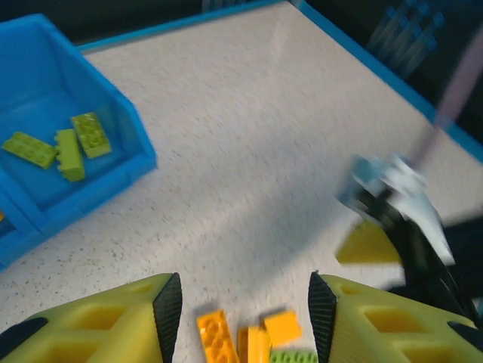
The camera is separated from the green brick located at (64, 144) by 37.9 centimeters.
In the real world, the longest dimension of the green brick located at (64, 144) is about 7.0 centimeters.
